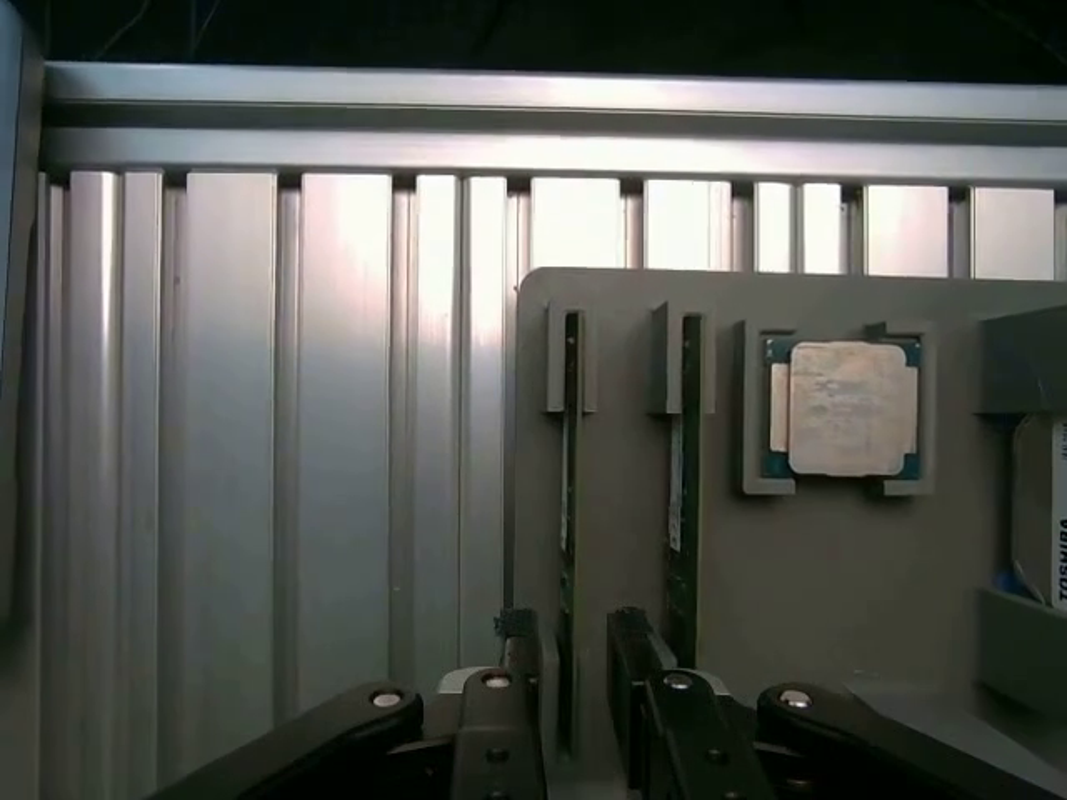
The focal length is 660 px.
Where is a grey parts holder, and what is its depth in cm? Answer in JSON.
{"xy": [831, 582], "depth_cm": 22.3}
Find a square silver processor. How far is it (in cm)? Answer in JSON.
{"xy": [854, 390], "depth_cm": 21.1}
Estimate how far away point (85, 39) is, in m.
1.06
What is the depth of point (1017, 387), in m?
0.21
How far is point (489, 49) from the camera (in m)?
1.03
